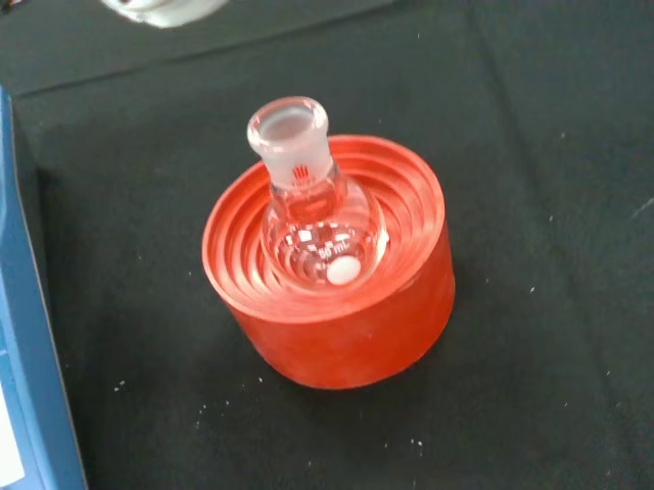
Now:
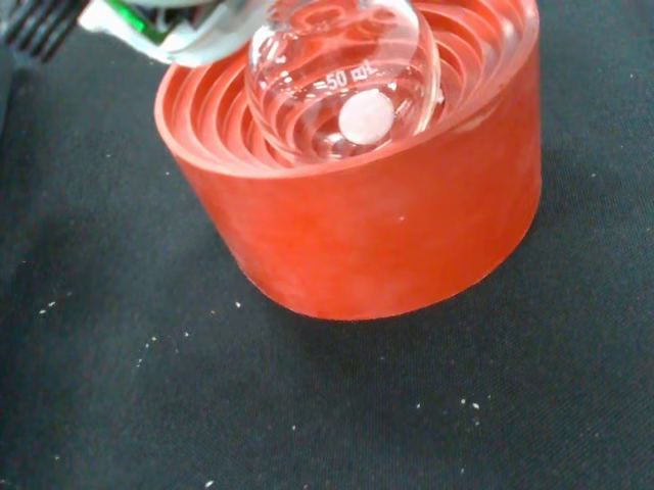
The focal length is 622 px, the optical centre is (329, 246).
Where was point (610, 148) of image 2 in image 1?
[497, 258]
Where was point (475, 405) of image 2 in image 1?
[419, 443]
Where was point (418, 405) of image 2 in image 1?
[386, 445]
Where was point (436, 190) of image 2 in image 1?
[390, 319]
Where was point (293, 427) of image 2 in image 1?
[309, 463]
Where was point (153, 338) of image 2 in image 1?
[204, 406]
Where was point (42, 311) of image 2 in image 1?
[116, 389]
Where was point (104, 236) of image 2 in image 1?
[150, 326]
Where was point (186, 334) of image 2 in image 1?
[227, 402]
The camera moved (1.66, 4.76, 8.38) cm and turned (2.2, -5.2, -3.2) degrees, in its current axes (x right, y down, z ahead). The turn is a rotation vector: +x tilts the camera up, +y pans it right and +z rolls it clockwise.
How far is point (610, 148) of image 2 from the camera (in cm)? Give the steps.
Match in image 1: (497, 258)
Lens distortion: small
Corrected for the turn = (497, 258) rotated by (-2.2, 5.2, 3.2) degrees = (558, 294)
Parallax in y = 294 - 148 = 146 px
Pixels from centre = 294 - 246 = 48 px
Depth = (focal length * move down - pixels from centre * move ahead) / parallax = (622 * 4.76 - 48 * 8.38) / 146 = (2960.72 - 402.24) / 146 = 2558.48 / 146 = 17.5 cm
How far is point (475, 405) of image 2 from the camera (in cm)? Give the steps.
Match in image 1: (419, 443)
Lens distortion: small
Corrected for the turn = (419, 443) rotated by (-2.2, 5.2, 3.2) degrees = (467, 480)
Parallax in y = 480 - 405 = 75 px
Pixels from centre = 480 - 246 = 234 px
Depth = (focal length * move down - pixels from centre * move ahead) / parallax = (622 * 4.76 - 234 * 8.38) / 75 = (2960.72 - 1960.92) / 75 = 999.8 / 75 = 13.3 cm
